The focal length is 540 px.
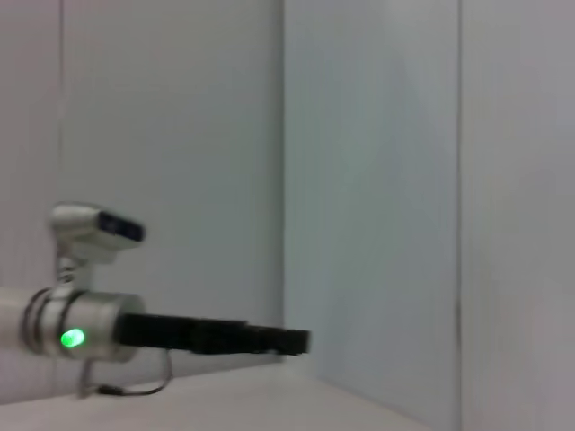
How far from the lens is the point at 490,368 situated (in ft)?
1.926

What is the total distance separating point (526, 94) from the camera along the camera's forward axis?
1.865 ft

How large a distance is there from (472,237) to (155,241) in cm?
47.6

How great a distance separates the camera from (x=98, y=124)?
0.800 metres

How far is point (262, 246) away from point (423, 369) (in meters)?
0.380

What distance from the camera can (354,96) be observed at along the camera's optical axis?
0.788m

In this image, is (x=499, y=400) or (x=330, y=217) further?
(x=330, y=217)

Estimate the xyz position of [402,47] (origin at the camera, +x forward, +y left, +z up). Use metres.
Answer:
(0.721, -0.143, 0.224)

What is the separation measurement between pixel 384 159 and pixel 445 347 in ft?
0.838

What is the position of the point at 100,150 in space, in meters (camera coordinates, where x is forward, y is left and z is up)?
(0.800, 0.283, 0.097)

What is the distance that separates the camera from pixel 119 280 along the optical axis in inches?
32.03

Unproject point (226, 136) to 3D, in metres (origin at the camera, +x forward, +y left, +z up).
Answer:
(0.917, 0.113, 0.135)

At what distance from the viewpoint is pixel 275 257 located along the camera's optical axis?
0.962 metres

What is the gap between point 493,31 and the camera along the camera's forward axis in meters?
0.604

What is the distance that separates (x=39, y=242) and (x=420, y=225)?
1.678ft

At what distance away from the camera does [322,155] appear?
839 millimetres

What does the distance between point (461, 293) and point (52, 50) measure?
24.98 inches

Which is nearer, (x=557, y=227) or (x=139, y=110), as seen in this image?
(x=557, y=227)

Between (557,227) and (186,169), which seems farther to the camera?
(186,169)

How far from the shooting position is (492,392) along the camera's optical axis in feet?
1.914

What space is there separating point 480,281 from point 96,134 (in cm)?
56.4
